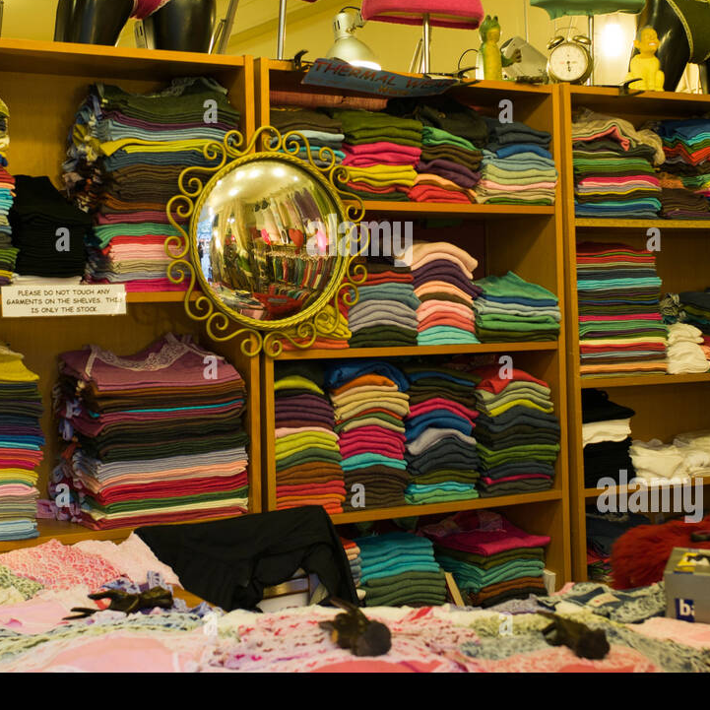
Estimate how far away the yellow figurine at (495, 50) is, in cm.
346.7
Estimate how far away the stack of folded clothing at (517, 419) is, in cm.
320.9
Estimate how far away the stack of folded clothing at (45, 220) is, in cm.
267.0
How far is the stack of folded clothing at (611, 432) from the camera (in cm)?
338.5
